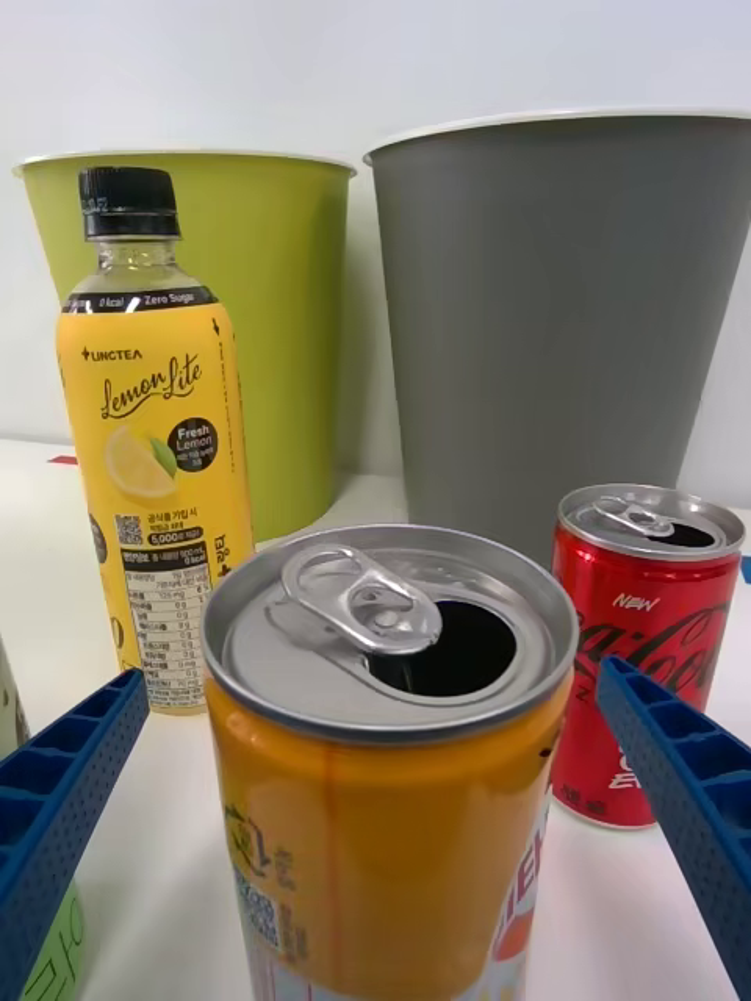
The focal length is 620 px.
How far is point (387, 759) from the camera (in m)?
0.066
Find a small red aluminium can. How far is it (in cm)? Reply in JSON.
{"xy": [661, 582], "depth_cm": 16.7}
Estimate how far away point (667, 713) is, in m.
0.124
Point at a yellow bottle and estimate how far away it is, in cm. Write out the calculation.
Location: (149, 377)
Edges: (77, 452), (242, 420)
Apparent size = √((242 - 77)² + (452 - 420)²) = 168 px
Actual size ≈ 6.0 cm
Distance = focal length × actual size / apparent size = 620 × 6.0 / 168 = 22.1 cm
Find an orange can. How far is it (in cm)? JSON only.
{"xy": [384, 748], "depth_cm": 6.6}
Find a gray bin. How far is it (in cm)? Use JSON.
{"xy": [538, 315], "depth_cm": 27.7}
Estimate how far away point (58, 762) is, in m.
0.114
